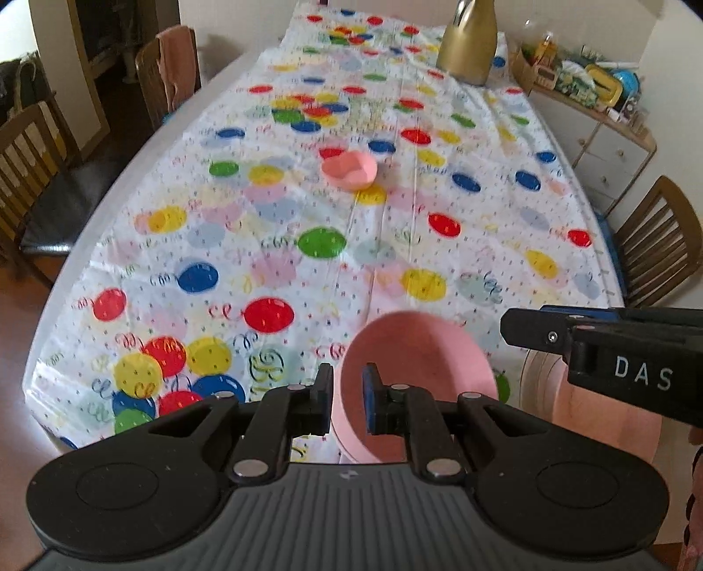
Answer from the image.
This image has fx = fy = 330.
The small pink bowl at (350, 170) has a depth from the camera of 42 cm.
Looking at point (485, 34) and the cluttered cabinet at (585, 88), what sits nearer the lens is point (485, 34).
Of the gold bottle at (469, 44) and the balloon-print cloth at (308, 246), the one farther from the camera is the gold bottle.
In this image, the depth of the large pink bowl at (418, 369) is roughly 18 cm.
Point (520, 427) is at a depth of 8 cm.
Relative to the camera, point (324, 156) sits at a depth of 44 cm.
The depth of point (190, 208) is 37 cm.
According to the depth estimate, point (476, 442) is 7 cm from the camera.
